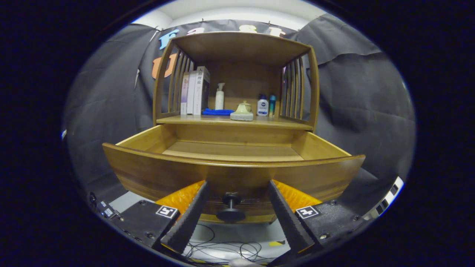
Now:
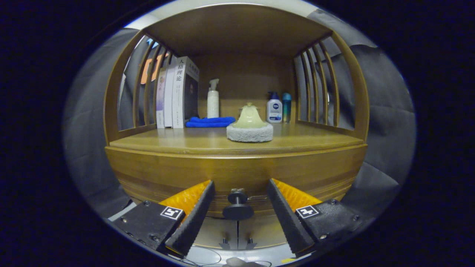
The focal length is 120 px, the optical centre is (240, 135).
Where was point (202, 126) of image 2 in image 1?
[213, 114]
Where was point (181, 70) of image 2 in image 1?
[201, 76]
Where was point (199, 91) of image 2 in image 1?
[209, 89]
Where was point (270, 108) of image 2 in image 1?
[259, 105]
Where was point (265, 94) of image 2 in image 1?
[256, 95]
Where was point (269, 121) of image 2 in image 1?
[258, 114]
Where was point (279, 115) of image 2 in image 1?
[266, 110]
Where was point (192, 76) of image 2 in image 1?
[206, 79]
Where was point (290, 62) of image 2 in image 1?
[278, 70]
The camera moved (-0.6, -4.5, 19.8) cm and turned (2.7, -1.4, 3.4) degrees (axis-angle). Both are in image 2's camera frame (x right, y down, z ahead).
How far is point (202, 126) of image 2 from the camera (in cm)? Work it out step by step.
In image 1: (213, 114)
Lens distortion: small
With the camera's turn undone = (213, 114) rotated by (-2.7, 1.4, -3.4) degrees = (215, 121)
Parallax in x = 215 − 202 = 13 px
Pixels from centre = 215 − 240 = -25 px
Depth = (focal length × move right − pixels from centre × move ahead) ÷ parallax = (120 × (-0.6) − (-25) × 19.8) ÷ 13 = (-72 − (-495)) ÷ 13 = 423 ÷ 13 = 32.5 cm
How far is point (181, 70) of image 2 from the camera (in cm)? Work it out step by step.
In image 1: (201, 76)
Lens distortion: too large to triangulate
Depth ≈ 27.5 cm
